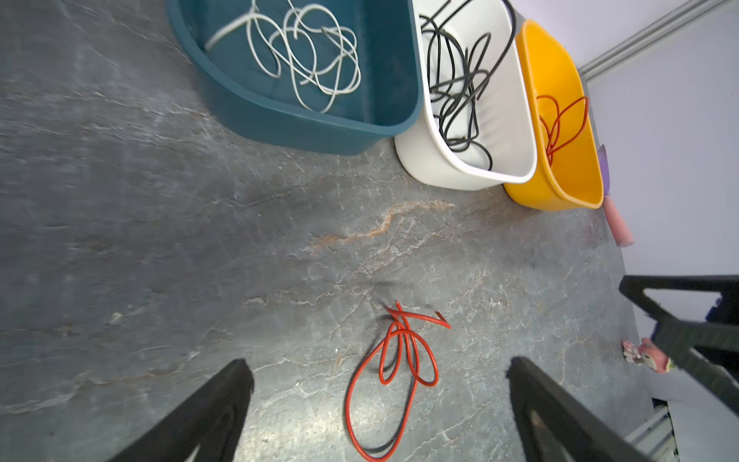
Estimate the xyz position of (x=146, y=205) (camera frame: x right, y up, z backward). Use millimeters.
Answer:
(-139, 12, -158)

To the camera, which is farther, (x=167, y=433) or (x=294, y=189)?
(x=294, y=189)

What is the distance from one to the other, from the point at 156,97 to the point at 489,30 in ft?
1.205

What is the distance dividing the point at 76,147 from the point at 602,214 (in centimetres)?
74.1

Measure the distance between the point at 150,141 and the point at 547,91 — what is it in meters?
0.544

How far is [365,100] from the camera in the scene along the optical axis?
0.834 feet

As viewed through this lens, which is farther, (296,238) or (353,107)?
(353,107)

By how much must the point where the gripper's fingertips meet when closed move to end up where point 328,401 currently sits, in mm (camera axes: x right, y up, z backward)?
(-33, -68, -96)

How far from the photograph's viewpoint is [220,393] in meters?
0.078

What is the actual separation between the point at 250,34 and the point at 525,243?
384 millimetres

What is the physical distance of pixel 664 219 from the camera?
54.8 centimetres

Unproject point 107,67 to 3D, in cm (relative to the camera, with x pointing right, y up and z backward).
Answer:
(-16.6, 9.3, -16.1)

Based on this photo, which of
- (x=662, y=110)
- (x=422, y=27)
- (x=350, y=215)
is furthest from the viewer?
(x=662, y=110)

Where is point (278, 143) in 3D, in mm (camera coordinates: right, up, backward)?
(-73, 59, -198)

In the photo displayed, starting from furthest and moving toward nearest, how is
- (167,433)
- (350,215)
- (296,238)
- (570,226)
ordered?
(570,226)
(350,215)
(296,238)
(167,433)

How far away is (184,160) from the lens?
17.2 centimetres

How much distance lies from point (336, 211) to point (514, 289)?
251mm

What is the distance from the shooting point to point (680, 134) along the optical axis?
54.1 centimetres

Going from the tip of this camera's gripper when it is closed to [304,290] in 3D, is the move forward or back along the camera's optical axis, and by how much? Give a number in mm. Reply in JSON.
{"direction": "forward", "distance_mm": 103}

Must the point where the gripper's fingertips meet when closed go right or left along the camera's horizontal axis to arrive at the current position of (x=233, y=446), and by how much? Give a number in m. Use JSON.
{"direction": "left", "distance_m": 0.045}

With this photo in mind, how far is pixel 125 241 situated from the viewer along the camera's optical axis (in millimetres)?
150

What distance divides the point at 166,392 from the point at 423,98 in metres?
0.250

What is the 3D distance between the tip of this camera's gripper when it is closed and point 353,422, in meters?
0.136

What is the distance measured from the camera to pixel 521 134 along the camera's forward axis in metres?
0.300

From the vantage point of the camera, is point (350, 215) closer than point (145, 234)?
No

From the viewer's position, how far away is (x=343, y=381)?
0.651 feet

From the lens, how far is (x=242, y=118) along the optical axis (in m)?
0.161
